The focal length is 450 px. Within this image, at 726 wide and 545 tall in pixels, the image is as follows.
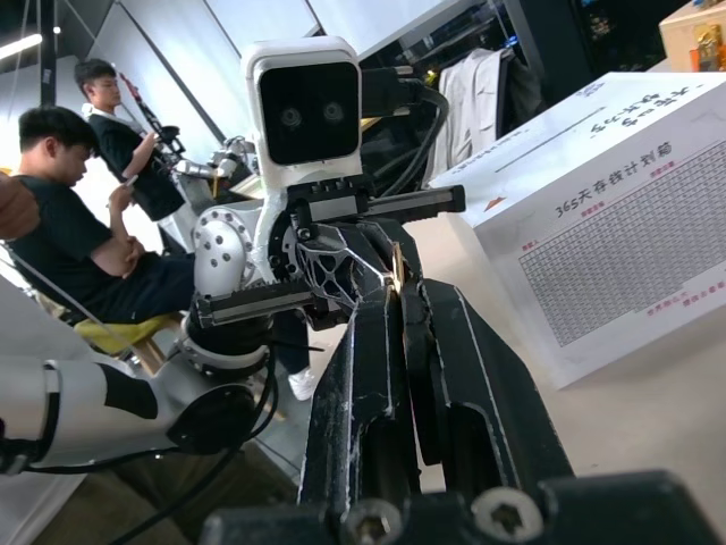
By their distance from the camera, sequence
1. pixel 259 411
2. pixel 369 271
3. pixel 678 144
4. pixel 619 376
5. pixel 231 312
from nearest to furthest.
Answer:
pixel 369 271 → pixel 231 312 → pixel 678 144 → pixel 619 376 → pixel 259 411

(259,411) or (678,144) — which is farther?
(259,411)

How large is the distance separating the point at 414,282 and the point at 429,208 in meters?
0.122

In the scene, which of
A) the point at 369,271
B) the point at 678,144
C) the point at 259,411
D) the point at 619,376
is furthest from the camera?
the point at 259,411

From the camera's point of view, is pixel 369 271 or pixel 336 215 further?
pixel 336 215

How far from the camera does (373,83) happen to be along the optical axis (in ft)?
0.639

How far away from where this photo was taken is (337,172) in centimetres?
19.9

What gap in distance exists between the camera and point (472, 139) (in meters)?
1.307

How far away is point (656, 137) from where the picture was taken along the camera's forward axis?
0.246 meters

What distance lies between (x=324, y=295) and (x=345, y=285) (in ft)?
0.060

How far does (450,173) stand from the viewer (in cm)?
36.2

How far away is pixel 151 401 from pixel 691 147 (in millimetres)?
387

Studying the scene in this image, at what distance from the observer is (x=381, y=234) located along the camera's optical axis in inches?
5.72

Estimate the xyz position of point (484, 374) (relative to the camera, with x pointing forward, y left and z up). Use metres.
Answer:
(0.064, -0.018, -0.015)

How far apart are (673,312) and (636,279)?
0.037 metres

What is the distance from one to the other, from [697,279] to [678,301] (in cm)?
1.7

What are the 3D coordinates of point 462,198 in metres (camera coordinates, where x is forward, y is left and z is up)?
(0.214, -0.050, 0.035)

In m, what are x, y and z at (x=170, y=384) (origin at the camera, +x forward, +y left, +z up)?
(0.346, 0.143, -0.087)

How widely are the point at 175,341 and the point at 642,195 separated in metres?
0.339

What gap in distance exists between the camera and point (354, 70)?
178mm

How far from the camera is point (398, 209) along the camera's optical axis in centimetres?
20.1

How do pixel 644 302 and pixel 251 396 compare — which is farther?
pixel 251 396

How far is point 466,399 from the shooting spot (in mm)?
61
